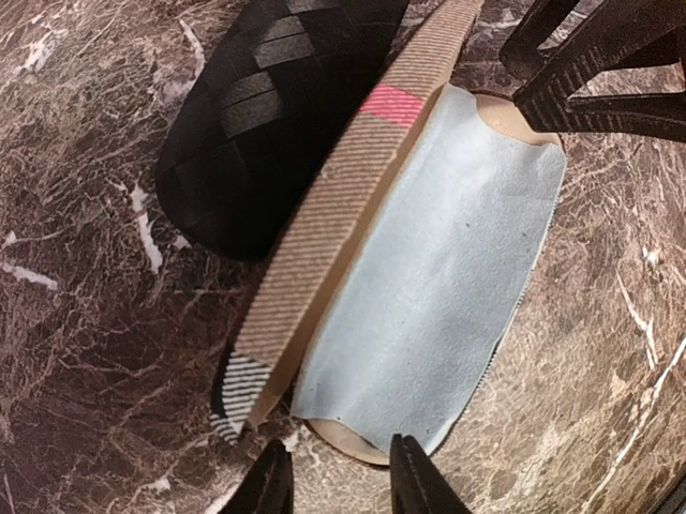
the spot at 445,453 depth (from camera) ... 14.3 centimetres.
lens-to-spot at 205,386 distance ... 13.8 centimetres.
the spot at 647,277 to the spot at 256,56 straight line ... 23.1 centimetres.
